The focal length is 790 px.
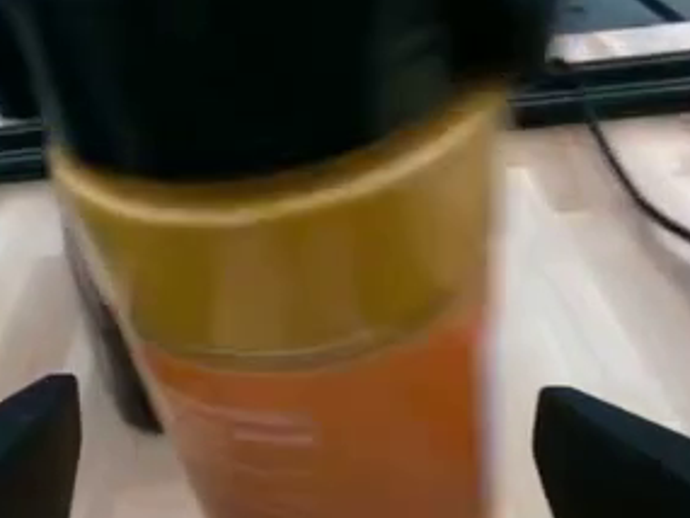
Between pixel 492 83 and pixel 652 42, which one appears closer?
pixel 492 83

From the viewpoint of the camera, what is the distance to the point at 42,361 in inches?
17.24

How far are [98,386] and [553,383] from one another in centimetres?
24.0

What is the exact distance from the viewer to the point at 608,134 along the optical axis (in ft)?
2.046

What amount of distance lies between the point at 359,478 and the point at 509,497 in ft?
0.966

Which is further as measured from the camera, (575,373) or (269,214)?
(575,373)

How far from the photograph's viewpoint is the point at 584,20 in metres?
2.930

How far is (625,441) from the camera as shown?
0.091 meters

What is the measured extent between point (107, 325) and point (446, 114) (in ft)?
1.063

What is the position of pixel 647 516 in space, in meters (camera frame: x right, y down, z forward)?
(0.031, 0.027, 0.086)

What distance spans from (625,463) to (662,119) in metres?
0.603

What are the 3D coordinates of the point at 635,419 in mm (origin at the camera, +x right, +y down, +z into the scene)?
(34, 19, 98)

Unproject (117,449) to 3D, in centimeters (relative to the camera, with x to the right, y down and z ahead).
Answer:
(-11.5, 9.5, 38.0)

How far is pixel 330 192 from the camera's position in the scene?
2.38 inches

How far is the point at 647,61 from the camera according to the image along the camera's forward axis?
0.690 meters

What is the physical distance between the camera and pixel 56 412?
0.295 feet

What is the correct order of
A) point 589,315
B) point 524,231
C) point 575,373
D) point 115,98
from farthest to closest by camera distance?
1. point 524,231
2. point 589,315
3. point 575,373
4. point 115,98

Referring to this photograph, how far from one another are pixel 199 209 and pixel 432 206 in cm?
1.9

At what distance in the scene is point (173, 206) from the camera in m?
0.062

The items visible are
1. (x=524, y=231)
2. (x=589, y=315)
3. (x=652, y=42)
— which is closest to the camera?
(x=589, y=315)

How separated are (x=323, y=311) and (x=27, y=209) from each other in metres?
0.573

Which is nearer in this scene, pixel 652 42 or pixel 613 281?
pixel 613 281

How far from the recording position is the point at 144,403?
37.8 centimetres
